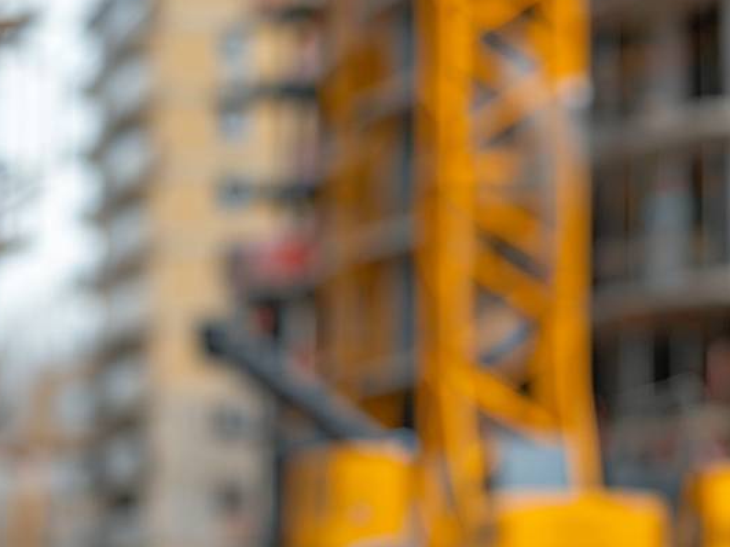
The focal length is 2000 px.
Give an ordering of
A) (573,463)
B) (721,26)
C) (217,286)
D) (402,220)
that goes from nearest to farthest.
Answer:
(573,463), (721,26), (402,220), (217,286)

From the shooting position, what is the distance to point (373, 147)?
4616cm

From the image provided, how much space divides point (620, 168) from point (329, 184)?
11.3m

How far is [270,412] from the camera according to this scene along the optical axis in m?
42.1

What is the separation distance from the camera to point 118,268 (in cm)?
8063

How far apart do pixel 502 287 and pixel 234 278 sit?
28.2 meters

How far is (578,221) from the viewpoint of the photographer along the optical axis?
31.7 metres

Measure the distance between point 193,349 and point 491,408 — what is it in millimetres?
44781

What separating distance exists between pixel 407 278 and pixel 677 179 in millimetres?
8924

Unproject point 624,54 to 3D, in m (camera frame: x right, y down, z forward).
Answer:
(5.12, -4.32, 39.43)

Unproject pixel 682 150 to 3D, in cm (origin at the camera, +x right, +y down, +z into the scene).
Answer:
(594, -231, 3730)

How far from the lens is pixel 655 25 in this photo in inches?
1515

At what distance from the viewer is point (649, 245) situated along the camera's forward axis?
37.7m

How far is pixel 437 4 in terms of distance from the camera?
29.5m

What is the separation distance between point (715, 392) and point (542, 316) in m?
7.69

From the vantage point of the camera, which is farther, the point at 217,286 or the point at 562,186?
the point at 217,286

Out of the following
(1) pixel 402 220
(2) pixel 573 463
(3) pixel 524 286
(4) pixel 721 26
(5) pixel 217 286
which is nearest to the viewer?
(2) pixel 573 463

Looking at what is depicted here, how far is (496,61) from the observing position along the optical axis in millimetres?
33961

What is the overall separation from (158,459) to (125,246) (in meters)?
11.1

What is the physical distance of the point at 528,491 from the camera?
21.0m

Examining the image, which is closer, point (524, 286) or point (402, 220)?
point (524, 286)

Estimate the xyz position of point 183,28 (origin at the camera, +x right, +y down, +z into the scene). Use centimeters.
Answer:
(-690, -935, 7765)

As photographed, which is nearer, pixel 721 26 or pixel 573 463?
pixel 573 463
